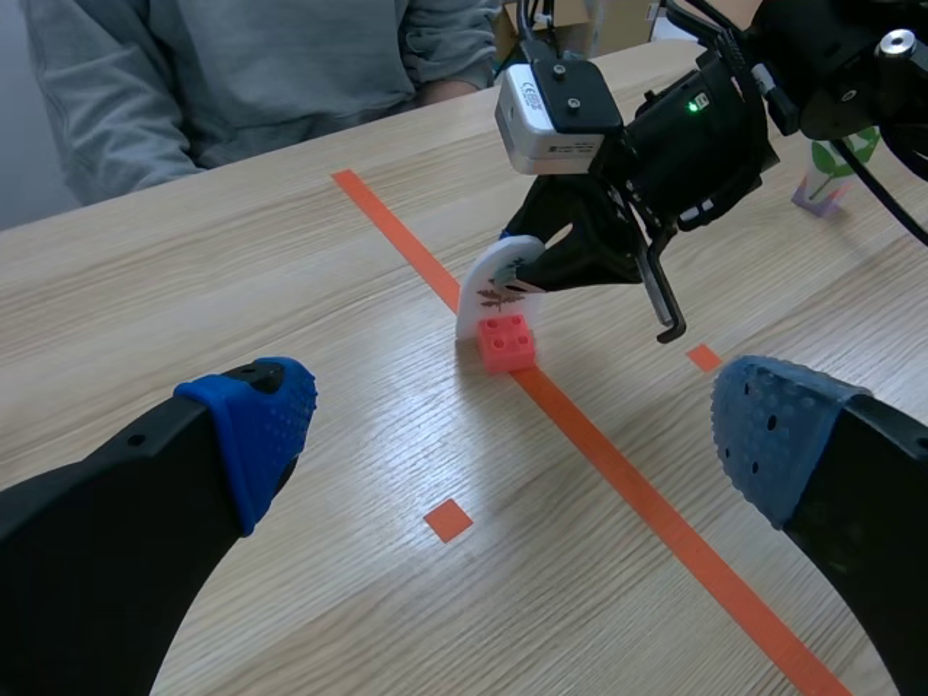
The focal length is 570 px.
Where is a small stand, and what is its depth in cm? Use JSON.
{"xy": [830, 166], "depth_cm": 48.2}
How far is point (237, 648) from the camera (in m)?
0.279
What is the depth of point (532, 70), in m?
0.263
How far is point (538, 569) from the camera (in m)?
0.309
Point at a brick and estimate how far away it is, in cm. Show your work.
Location: (506, 344)
Edge pixels: (500, 313), (511, 372)
Size in pixels = √((511 − 500)² + (372 − 313)²) = 60 px
Real size ≈ 4.0 cm
Depth = focal length × real size ÷ size in pixels = 570 × 4.0 ÷ 60 = 38.0 cm
